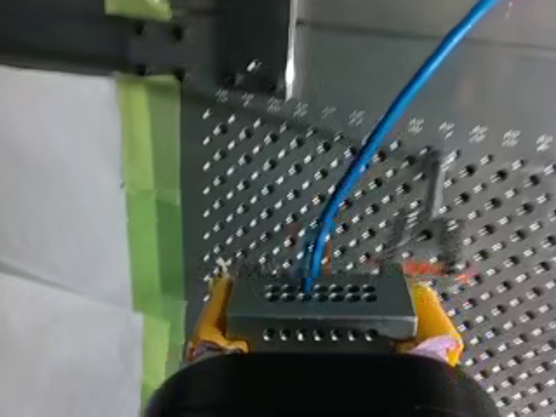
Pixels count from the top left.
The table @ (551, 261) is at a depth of 13.6 in.
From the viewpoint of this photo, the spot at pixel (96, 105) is 16.7 in away.
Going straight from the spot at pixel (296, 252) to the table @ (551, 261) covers 7.2 in.
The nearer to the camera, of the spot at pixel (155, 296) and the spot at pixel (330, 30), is the spot at pixel (330, 30).
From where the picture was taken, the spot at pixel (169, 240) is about 17.5 in away.
